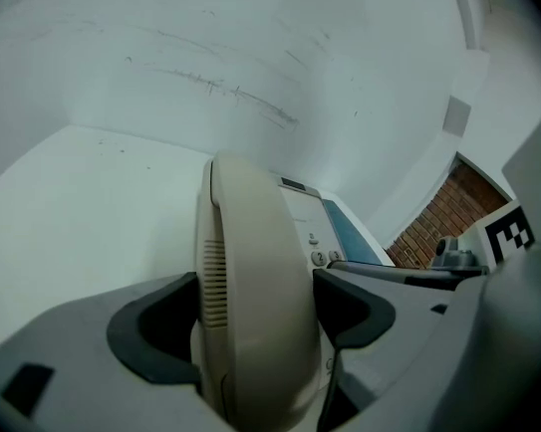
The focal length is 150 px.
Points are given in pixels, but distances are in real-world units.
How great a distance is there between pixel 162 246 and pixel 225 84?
0.919ft

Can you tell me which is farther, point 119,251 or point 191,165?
point 191,165

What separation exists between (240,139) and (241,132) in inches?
0.61

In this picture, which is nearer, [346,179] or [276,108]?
[276,108]

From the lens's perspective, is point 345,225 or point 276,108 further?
point 345,225

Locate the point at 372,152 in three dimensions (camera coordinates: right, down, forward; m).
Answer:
(0.389, -0.228, 0.489)

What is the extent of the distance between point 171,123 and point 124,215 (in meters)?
0.204

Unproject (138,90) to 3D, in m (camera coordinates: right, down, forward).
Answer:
(-0.219, -0.211, 0.145)

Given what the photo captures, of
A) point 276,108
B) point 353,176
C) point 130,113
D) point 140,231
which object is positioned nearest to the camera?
point 140,231

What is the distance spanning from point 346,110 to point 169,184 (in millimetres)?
445

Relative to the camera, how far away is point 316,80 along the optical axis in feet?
0.813

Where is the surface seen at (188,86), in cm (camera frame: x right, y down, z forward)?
(-13.7, -22.3, 18.0)

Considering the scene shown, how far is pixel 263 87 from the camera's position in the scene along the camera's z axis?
0.229 m

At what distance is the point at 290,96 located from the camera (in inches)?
10.21

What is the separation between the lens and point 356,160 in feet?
1.594

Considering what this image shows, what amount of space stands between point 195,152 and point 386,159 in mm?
736

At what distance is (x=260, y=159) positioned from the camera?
348 millimetres

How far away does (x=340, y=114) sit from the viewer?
13.08 inches

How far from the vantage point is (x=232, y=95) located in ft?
0.725

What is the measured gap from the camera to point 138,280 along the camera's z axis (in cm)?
9.2

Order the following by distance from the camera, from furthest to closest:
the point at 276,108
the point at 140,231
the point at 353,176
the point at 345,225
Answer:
1. the point at 353,176
2. the point at 345,225
3. the point at 276,108
4. the point at 140,231

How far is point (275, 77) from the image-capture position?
221mm

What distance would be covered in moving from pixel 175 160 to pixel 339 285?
0.898 feet
